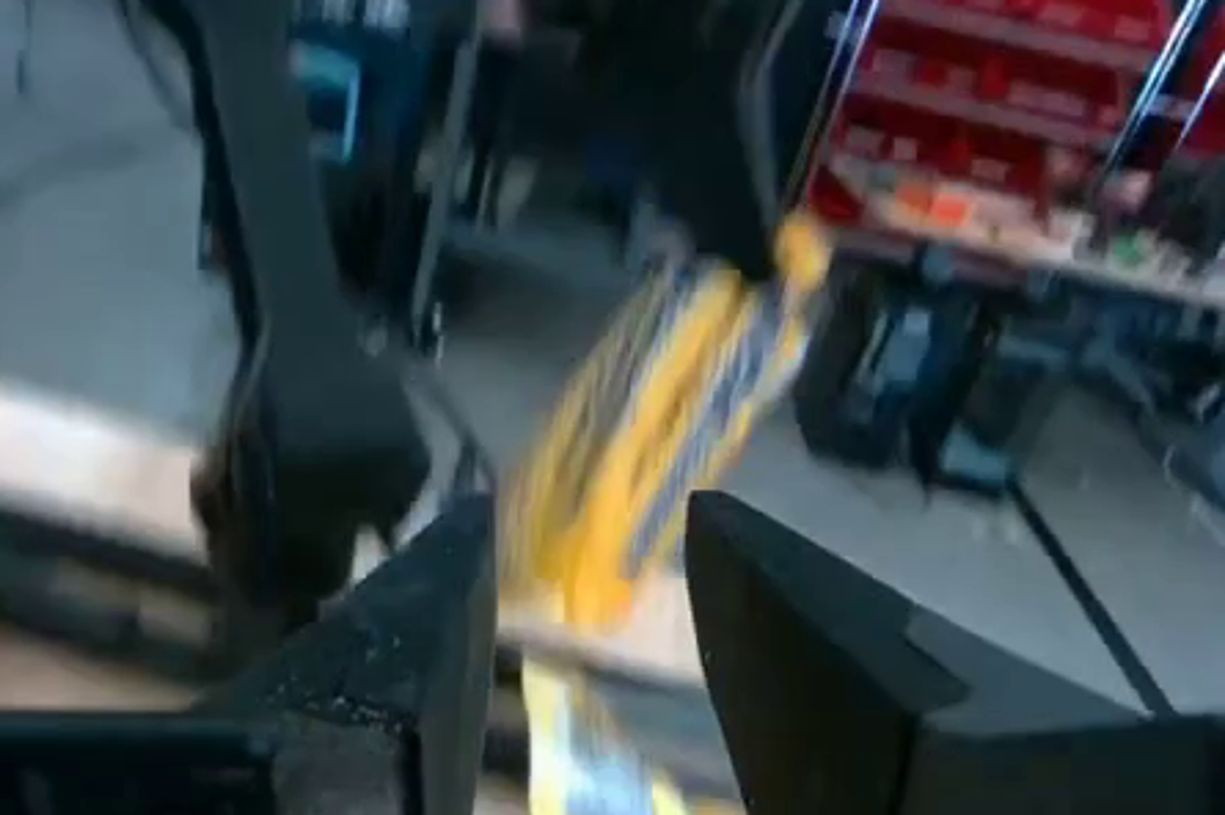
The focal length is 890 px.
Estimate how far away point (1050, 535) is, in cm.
247.1
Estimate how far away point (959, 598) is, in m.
2.11
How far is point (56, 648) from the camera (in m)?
0.41
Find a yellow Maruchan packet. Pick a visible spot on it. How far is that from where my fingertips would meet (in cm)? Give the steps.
Where the fingertips would meet: at (587, 526), depth ≈ 10.9 cm
Yellow Maruchan packet: at (692, 367), depth ≈ 22.4 cm
Forward = object depth − fingertip depth = 22.4 − 10.9 = 11.5 cm
Right of the fingertips ≈ 3.7 cm
Down from the fingertips ≈ -2.0 cm
Distance = √(forward² + right² + down²) = √(11.5² + 3.7² + (-2.0)²) = 12.2 cm
